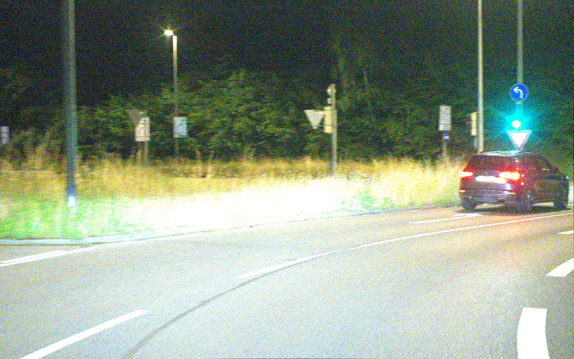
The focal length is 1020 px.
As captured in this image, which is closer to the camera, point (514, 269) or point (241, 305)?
point (241, 305)

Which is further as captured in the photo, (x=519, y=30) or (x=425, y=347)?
(x=519, y=30)

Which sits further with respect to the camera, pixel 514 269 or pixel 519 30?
pixel 519 30

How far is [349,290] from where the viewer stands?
11.7 metres

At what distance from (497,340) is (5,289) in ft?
17.4

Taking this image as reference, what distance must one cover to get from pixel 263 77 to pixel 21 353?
69.3 metres

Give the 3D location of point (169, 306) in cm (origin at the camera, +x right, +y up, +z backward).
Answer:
(-114, -128, -1009)

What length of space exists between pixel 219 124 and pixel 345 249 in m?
60.8

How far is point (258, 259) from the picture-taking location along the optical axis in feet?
47.8

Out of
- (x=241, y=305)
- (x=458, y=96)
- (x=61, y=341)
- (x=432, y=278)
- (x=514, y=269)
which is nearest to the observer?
(x=61, y=341)

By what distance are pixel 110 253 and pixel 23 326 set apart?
5873mm

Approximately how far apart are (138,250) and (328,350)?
7602 mm

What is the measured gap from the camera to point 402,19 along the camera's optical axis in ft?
258

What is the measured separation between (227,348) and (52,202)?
30.4 ft

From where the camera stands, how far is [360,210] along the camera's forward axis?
23.9 m

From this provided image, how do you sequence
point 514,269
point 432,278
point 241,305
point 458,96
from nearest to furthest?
point 241,305
point 432,278
point 514,269
point 458,96

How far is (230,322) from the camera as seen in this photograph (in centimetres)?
926

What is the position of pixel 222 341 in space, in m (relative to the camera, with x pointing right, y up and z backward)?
(-0.52, -1.35, -8.44)

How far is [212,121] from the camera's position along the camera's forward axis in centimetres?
7716

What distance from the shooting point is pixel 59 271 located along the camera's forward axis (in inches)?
504

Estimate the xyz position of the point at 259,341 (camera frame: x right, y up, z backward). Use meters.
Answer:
(-0.21, -1.36, -8.46)

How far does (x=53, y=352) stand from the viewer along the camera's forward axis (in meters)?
7.65

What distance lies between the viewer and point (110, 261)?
45.3 ft
